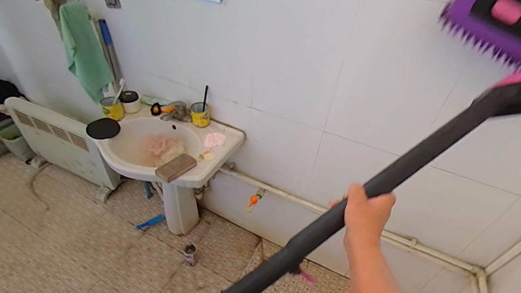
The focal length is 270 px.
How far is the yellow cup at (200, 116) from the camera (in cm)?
116.3
